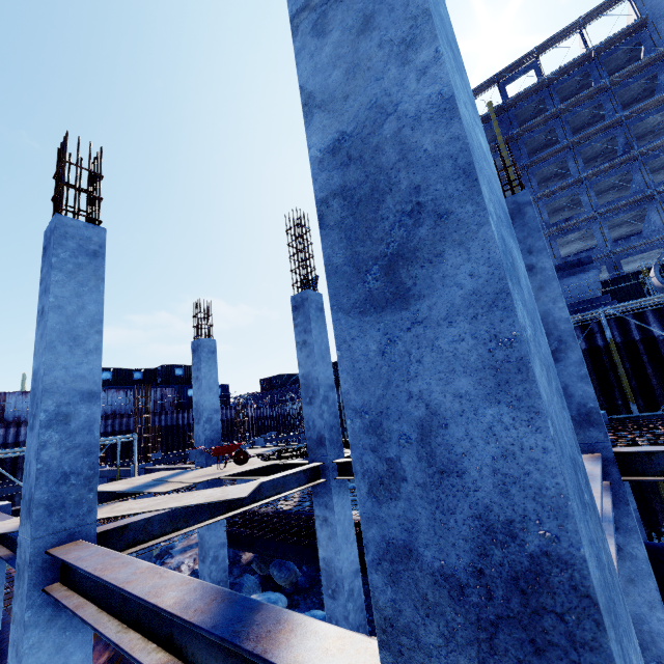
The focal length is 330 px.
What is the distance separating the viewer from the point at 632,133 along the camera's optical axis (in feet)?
101

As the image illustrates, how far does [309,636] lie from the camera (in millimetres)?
1576

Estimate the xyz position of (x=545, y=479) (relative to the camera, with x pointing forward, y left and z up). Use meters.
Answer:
(0.80, -0.51, -0.36)

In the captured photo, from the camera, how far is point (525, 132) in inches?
1417

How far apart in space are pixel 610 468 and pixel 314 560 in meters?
8.40

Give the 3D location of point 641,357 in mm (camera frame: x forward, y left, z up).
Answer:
(11312, -10552, -866)

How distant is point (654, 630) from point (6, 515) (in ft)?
34.2

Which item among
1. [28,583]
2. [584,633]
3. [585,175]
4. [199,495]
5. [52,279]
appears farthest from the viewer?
[585,175]

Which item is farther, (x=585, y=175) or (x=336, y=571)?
(x=585, y=175)

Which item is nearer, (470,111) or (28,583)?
(470,111)

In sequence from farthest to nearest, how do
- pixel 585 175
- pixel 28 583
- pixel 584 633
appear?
pixel 585 175 > pixel 28 583 > pixel 584 633

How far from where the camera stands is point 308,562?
32.7ft

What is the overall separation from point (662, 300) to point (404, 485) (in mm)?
14655

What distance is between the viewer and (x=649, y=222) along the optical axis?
3173 cm

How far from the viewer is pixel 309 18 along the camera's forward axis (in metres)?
1.55

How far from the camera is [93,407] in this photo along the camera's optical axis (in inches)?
169

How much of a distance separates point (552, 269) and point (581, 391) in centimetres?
186

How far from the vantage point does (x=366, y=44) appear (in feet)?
4.29

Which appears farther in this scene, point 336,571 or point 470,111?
point 336,571

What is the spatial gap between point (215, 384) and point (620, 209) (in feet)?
126

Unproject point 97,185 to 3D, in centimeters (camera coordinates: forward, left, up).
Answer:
(525, 371, 232)

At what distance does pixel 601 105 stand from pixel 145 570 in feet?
161

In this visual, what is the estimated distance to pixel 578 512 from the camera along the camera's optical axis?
32.3 inches
